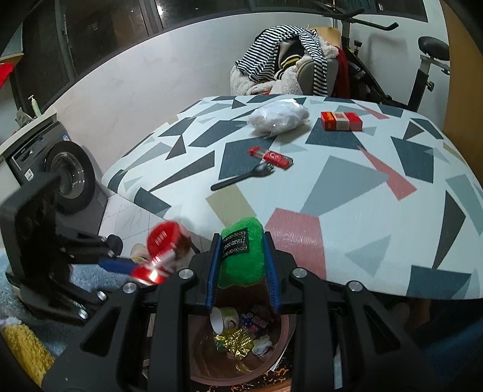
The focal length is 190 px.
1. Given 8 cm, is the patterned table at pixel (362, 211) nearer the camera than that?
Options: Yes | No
No
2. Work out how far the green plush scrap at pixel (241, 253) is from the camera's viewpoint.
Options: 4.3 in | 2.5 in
4.3 in
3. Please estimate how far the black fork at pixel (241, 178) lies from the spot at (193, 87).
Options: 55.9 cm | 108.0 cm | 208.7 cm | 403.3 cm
108.0 cm
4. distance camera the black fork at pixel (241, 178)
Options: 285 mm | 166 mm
285 mm
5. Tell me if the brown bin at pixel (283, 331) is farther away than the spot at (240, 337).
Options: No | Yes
No
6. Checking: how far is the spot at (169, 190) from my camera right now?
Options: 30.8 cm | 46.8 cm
30.8 cm
